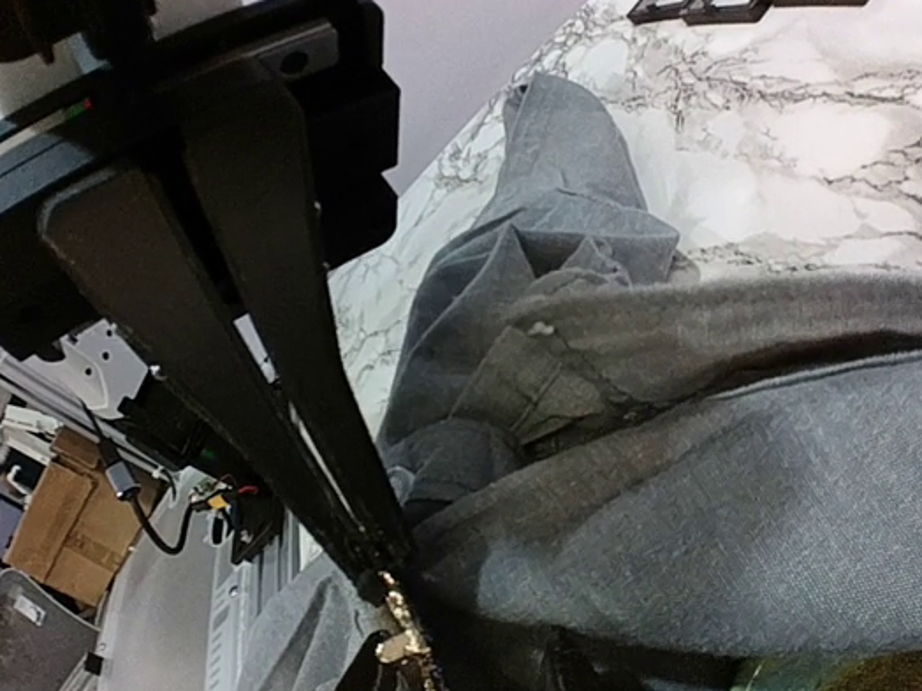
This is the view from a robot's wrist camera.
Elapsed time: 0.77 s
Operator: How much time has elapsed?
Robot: 0.77 s
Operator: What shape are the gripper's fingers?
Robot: Long and tapered
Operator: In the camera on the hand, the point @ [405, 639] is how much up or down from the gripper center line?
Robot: up 0.015 metres
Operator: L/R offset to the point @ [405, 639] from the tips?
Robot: left 0.009 metres
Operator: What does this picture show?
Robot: A black robot gripper reaches over crumpled grey fabric on a white marble-patterned surface, with a cluttered area of equipment and a cardboard box off to the side.
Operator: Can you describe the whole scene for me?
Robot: Grey cloth lies bunched up on a surface with a white marble pattern, and a black gripper with two long fingers comes in from the upper left. At the lower left there is a brown cardboard box along with cables and other equipment. Some black-framed items sit at the top edge of the marbled surface.
